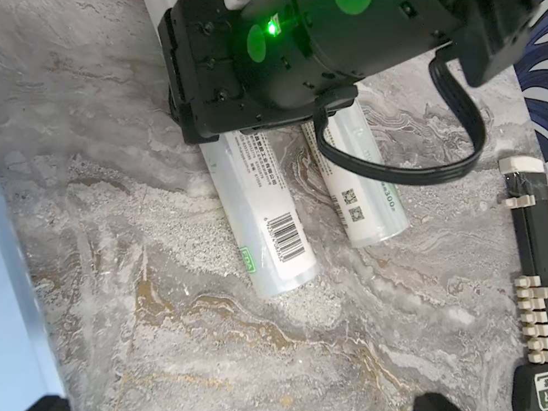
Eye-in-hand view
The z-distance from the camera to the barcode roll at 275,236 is 10 inches.
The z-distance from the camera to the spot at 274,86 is 7 inches.
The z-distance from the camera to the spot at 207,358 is 10 inches.
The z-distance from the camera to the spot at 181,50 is 8 inches.
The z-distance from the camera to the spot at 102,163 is 10 inches.
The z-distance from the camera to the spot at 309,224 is 12 inches.
